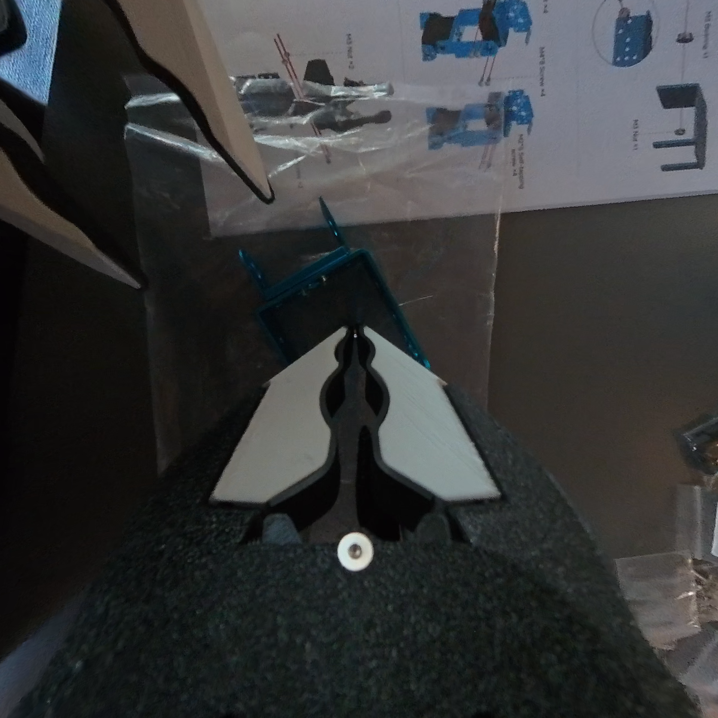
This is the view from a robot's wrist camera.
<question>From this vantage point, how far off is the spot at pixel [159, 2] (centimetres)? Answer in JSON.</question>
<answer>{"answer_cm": 8.0}</answer>
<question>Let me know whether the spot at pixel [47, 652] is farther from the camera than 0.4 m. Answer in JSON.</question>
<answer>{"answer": false}</answer>
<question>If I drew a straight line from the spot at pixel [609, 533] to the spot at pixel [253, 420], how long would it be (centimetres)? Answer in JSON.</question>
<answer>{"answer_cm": 21.6}</answer>
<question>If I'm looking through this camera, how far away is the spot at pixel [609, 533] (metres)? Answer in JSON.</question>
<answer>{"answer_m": 0.176}</answer>
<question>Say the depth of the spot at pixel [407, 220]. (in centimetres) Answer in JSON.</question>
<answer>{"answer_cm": 15.2}</answer>
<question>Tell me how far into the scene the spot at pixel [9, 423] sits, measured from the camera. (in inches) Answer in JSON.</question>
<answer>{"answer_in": 6.0}</answer>
